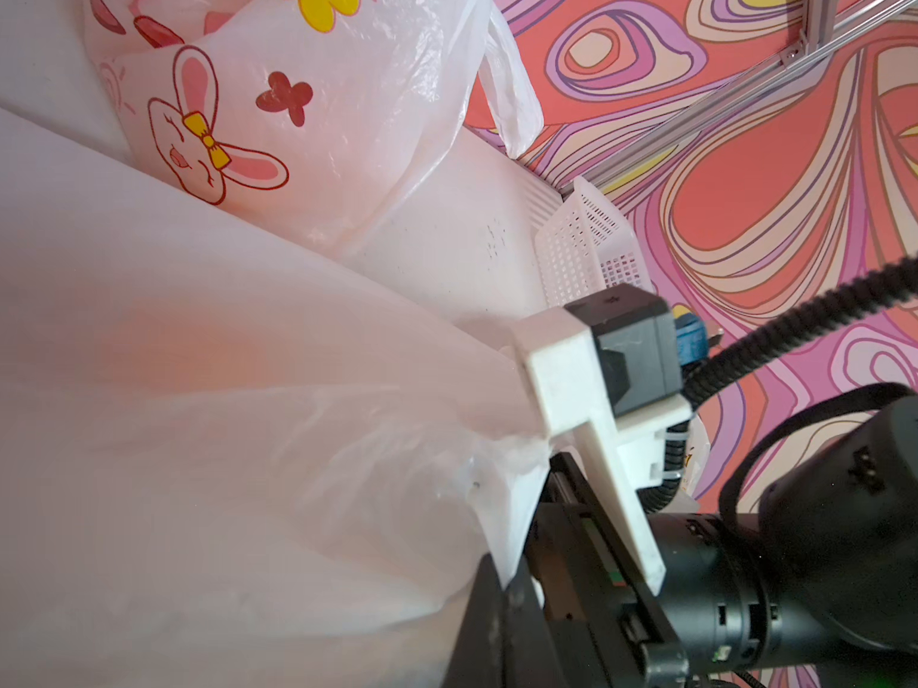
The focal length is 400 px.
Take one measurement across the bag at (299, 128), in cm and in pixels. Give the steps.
Actual span ≈ 28.3 cm
Endpoints: (123, 128), (541, 128)
Span in the image = 541 − 123 = 418 px
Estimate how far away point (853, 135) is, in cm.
61.3
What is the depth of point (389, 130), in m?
0.24
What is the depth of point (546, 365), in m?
0.12
